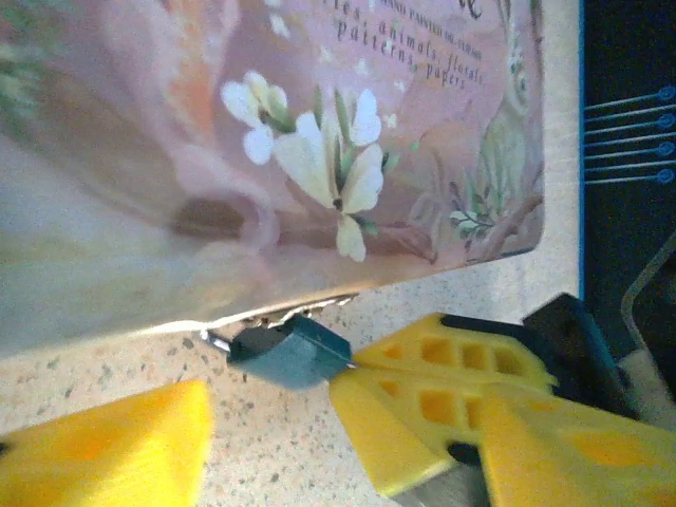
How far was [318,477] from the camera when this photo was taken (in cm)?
19.1

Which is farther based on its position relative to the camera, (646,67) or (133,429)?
(646,67)

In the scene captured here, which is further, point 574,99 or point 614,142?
point 614,142

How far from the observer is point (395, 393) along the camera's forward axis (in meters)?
0.117

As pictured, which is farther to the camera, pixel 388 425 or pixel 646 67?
pixel 646 67

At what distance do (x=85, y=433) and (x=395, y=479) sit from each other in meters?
0.082

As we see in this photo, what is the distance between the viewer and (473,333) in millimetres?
137

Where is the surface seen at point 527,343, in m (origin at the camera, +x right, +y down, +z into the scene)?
(0.064, 0.031, 0.138)

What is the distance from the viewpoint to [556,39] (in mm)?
472

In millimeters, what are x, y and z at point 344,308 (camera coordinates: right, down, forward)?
(3, 28, 203)

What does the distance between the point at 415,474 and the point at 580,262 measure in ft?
1.937

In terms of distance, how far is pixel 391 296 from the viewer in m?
0.232

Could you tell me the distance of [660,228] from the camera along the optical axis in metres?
0.568

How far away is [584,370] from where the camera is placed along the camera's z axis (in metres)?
0.140

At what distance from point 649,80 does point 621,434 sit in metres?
0.689

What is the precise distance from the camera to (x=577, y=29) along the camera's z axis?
0.552 metres

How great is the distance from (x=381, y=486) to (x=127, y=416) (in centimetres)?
7.9
